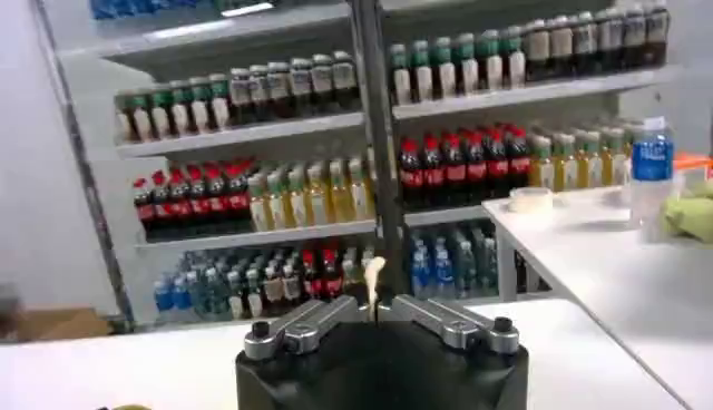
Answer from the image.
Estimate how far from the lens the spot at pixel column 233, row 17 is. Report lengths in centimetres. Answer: 123.8
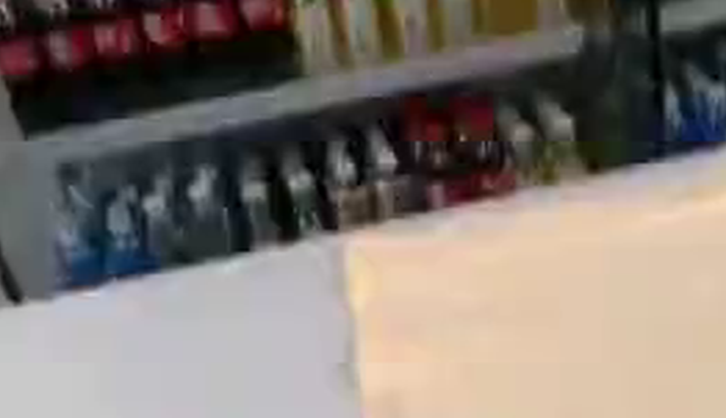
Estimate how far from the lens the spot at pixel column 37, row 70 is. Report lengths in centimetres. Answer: 137.0
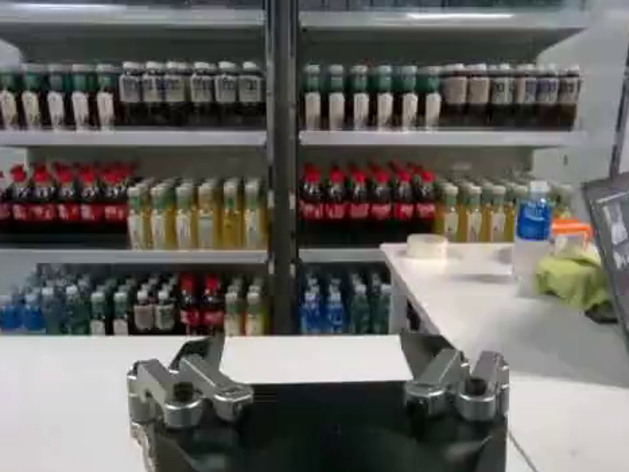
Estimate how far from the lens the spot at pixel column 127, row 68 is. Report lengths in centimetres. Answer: 133.9
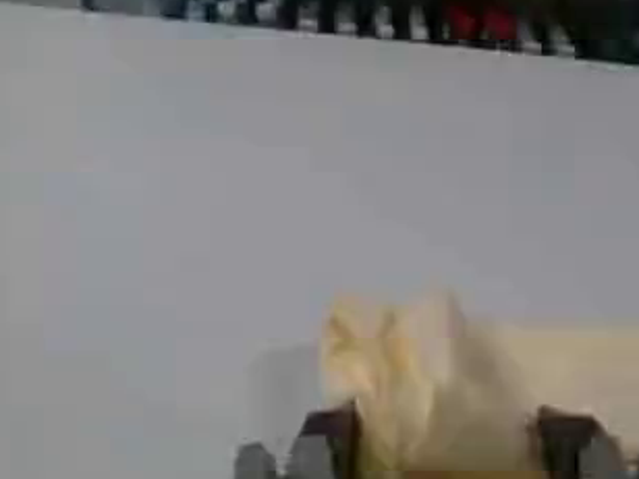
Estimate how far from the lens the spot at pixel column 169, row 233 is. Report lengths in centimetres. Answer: 31.0
